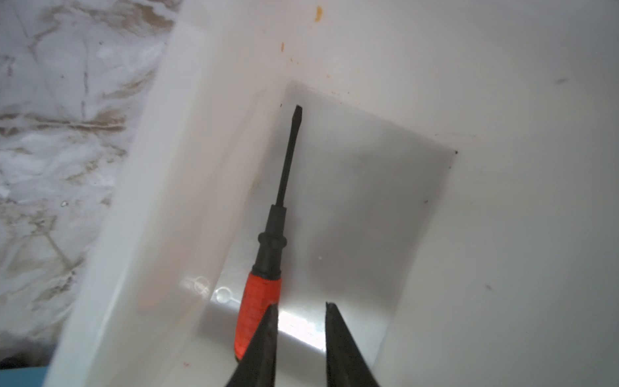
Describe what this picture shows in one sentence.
A screwdriver with a red and black handle lies in a white plastic bin, with dark gripper fingers at the bottom edge of the view.
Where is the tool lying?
The tool is lying on the bottom of the white bin.
Tell me how far into the scene the spot at pixel (68, 50) sits, measured from the camera. Reply in plain English.
The camera sees the spot at pixel (68, 50) at a depth of 12.1 cm.
Find the distance between the screwdriver at pixel (264, 254) and the camera. Reply in plain English.
Looking through the camera, the screwdriver at pixel (264, 254) is about 11.2 cm away.
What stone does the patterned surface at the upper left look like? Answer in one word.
Marble
